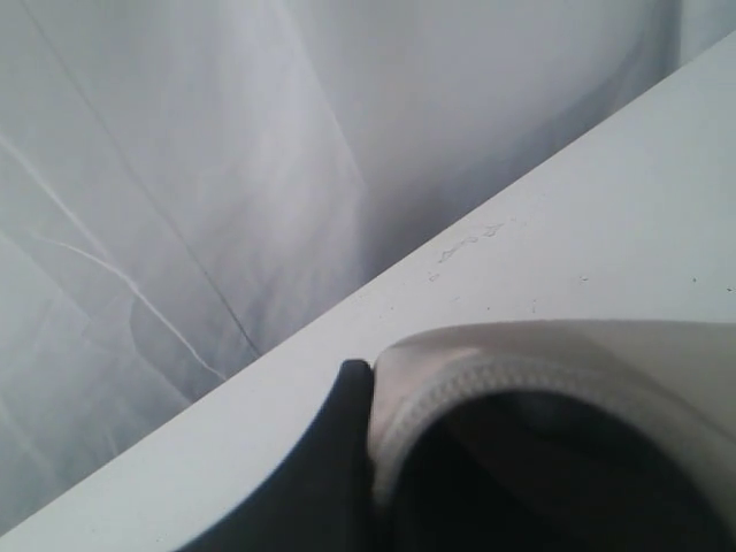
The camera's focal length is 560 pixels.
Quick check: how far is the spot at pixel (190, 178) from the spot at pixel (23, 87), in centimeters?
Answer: 12.9 centimeters
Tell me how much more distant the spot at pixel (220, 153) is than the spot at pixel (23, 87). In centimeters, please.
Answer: 9.5 centimeters
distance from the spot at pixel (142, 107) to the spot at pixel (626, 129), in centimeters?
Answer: 44.9 centimeters
